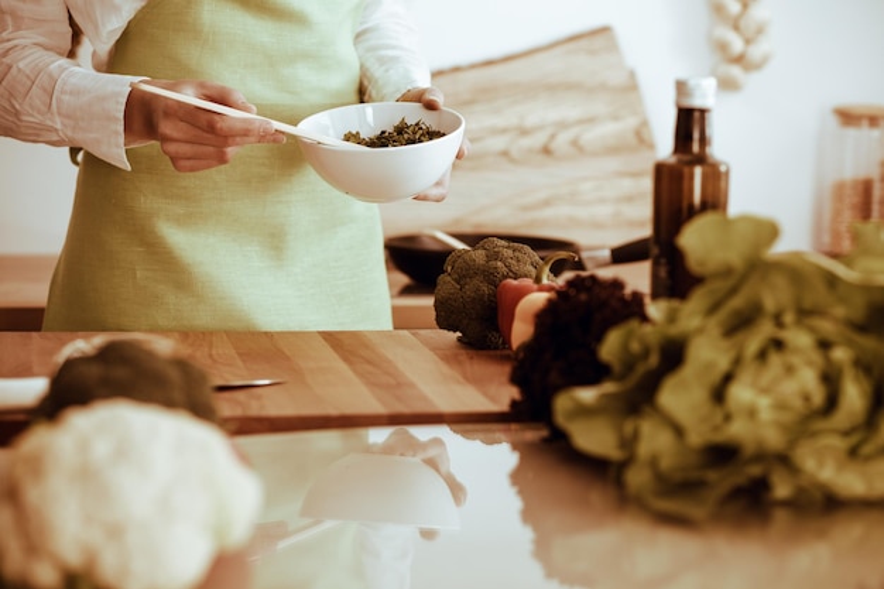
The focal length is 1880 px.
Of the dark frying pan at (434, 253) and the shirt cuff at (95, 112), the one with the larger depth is the dark frying pan.
